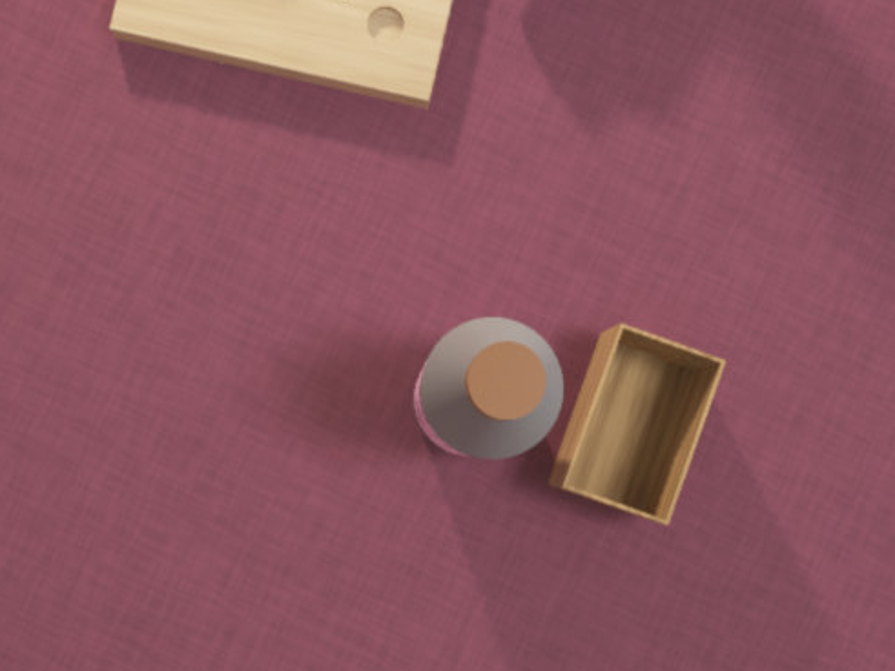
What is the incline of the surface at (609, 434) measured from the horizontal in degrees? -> 0
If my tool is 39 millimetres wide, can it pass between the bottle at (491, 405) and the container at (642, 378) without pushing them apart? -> no
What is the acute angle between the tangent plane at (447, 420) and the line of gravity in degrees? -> 25
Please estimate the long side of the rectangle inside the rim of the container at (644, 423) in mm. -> 84
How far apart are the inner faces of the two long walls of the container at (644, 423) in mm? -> 52
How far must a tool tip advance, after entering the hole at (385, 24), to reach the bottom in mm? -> 5
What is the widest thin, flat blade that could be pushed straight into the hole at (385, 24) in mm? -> 20
